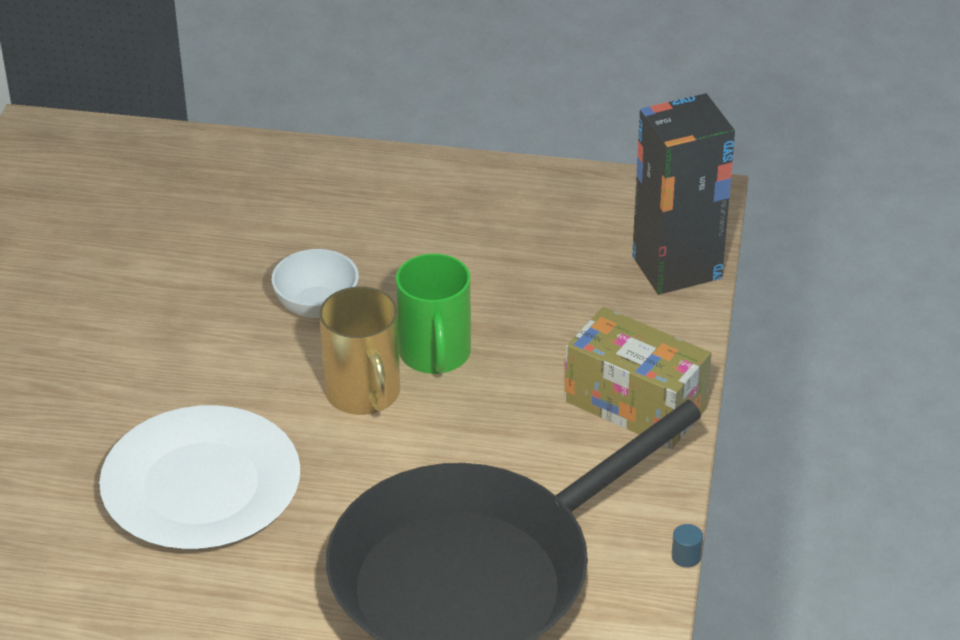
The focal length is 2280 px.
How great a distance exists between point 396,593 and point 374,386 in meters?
0.25

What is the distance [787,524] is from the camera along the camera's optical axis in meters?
3.45

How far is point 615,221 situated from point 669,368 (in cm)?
33.3

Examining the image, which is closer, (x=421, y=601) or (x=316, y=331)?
(x=421, y=601)

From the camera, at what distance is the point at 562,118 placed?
166.17 inches

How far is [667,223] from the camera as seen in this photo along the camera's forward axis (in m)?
2.35

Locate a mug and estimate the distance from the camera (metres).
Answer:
(360, 350), 2.226 metres

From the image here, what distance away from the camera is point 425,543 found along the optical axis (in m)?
2.15

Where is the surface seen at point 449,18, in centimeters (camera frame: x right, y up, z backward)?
(-6.0, 59.2, -446.6)

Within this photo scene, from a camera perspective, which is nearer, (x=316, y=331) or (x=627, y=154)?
(x=316, y=331)

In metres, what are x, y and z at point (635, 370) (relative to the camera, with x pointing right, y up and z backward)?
(0.151, -0.049, -2.217)

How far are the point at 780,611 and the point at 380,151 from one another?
1.10 metres

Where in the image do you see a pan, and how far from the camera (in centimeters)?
[472, 547], 214.4 centimeters

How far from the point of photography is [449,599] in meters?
2.10

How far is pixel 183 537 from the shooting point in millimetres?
2144

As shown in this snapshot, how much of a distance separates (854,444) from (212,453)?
159.0 centimetres

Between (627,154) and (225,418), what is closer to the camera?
(225,418)

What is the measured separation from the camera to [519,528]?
216.1cm

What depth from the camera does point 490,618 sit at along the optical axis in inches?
81.83
